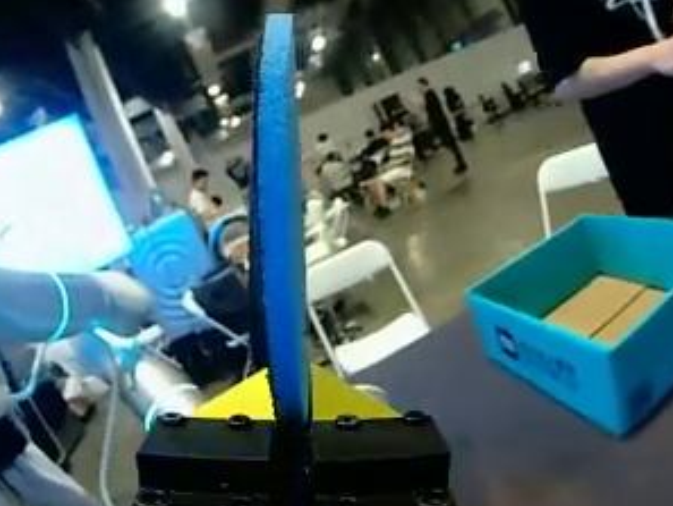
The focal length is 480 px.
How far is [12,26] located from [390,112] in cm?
544.7

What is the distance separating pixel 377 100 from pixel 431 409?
21.400 feet

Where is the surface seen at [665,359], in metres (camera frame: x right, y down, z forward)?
(0.410, 0.146, 0.484)

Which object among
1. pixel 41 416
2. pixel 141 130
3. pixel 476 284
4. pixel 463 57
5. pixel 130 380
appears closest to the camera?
pixel 130 380

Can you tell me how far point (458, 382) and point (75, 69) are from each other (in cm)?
623.5

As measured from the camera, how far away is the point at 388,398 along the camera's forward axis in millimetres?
868

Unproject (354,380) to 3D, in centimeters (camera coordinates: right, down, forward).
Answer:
(4.1, 27.3, 100.2)

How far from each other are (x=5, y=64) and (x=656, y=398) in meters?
7.040

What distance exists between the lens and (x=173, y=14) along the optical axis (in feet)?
18.995

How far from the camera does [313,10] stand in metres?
6.427

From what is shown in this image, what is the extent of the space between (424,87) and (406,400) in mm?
6705

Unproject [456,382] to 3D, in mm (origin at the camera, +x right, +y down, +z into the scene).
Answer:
(216, 234, 817)

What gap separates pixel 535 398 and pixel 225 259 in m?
2.709

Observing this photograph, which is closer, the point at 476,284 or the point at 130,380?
the point at 130,380

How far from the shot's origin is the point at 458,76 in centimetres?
682.6

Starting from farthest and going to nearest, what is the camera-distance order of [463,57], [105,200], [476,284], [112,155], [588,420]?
[463,57], [112,155], [105,200], [476,284], [588,420]

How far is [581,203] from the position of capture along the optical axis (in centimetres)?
345.5

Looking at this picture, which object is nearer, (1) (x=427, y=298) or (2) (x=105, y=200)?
(2) (x=105, y=200)

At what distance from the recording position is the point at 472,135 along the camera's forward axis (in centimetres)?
692.5

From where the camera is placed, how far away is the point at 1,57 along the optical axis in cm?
473.6

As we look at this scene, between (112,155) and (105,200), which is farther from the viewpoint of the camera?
(112,155)

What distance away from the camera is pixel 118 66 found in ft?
19.066

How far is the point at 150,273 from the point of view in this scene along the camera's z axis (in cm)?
308.7
